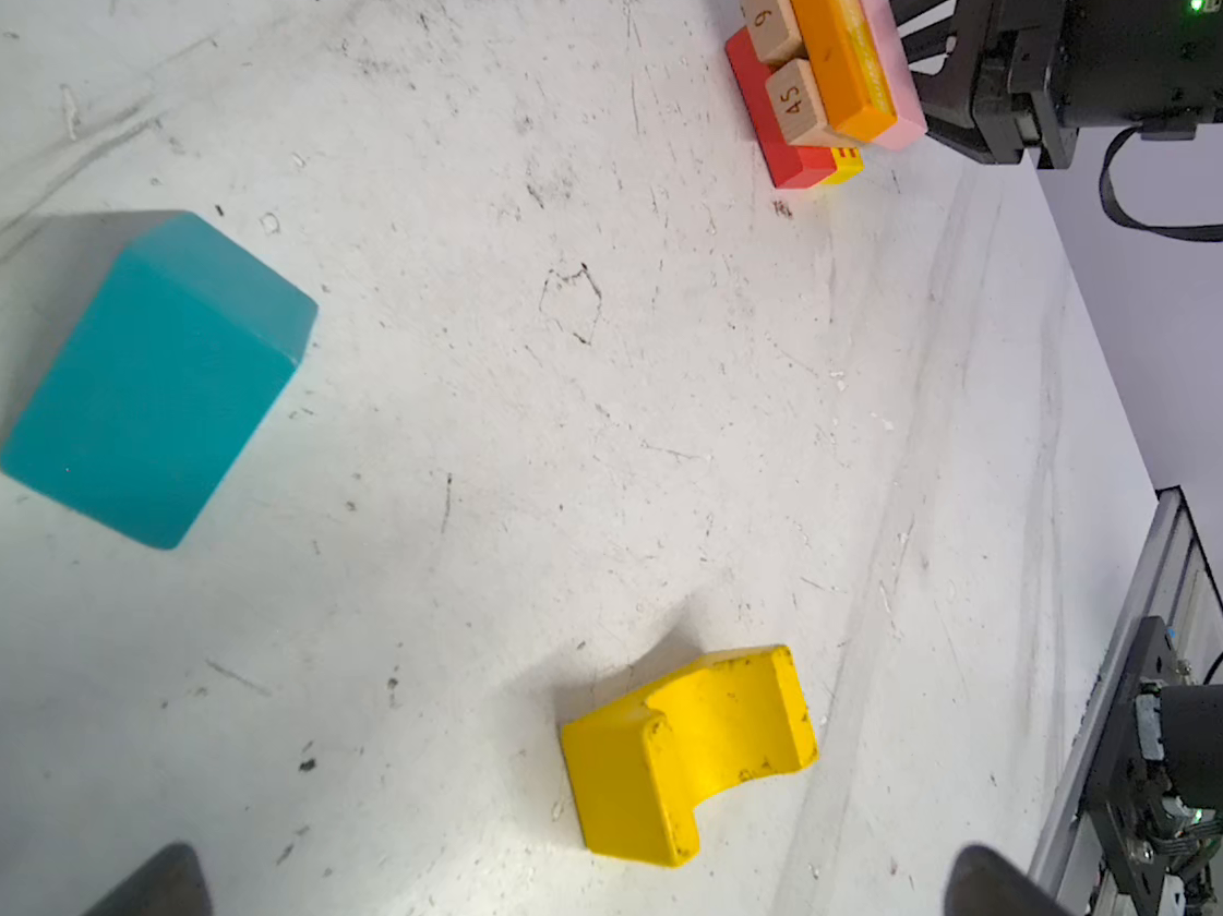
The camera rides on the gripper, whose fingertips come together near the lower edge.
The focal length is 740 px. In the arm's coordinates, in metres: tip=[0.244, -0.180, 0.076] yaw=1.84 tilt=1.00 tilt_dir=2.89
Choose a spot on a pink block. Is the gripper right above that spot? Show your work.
Pink block: pixel (892, 72)
Where the gripper would land: (370, 855)
Gap right in the image ≈ 0.168 m
Gap up in the image ≈ 0.251 m
Image right, in the arm's axes = (cos(yaw), sin(yaw)) = (cos(1.84), sin(1.84)) = (-0.266, 0.964)
Image up, in the arm's axes = (-sin(yaw), cos(yaw)) = (-0.964, -0.266)
Move = gap right × image right + gap up × image up = 0.168 × (-0.266, 0.964) + 0.251 × (-0.964, -0.266) = (-0.287, 0.095) m
Target = tip + move = (0.244, -0.180) + (-0.287, 0.095) = (-0.043, -0.085) m
Length of the move = √((-0.287)² + 0.095²) = 0.302 m
Lined up (within 0.02 m)? 0.302 ≥ 0.02, so no
